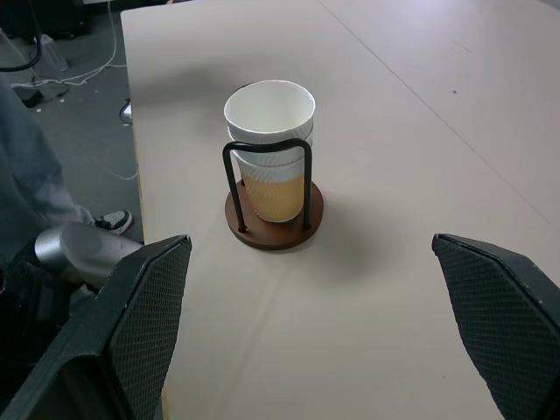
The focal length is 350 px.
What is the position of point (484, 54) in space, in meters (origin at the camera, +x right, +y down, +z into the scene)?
(0.332, -0.249, 0.544)

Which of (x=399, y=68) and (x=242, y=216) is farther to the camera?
(x=399, y=68)

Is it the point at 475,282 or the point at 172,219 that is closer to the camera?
the point at 475,282

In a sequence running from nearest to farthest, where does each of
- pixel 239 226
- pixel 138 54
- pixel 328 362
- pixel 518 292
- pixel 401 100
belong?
1. pixel 518 292
2. pixel 328 362
3. pixel 239 226
4. pixel 401 100
5. pixel 138 54

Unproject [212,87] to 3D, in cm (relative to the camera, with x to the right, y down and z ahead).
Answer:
(-9.5, -18.2, 51.1)

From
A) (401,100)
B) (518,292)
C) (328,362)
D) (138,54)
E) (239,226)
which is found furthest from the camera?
(138,54)

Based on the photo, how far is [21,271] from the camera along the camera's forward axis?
1.234 ft

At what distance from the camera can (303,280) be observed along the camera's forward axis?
1.024 feet

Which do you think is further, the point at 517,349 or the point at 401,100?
the point at 401,100

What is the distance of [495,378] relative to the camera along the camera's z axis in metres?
0.07

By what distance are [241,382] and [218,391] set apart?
1.8 centimetres

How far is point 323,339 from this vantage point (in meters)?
0.28

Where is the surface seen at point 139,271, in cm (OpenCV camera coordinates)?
(-2.9, 1.3, 7.3)

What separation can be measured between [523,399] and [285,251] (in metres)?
0.27

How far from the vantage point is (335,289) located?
1.004 feet

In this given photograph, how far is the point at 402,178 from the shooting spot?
38.4cm

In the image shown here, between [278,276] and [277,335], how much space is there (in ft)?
0.18

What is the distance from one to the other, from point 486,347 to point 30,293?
431mm

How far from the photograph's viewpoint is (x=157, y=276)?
0.08 metres

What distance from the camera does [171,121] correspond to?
1.530ft

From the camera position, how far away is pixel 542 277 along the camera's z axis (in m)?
0.07

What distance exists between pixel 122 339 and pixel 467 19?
0.78 metres

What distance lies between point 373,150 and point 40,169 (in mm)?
912
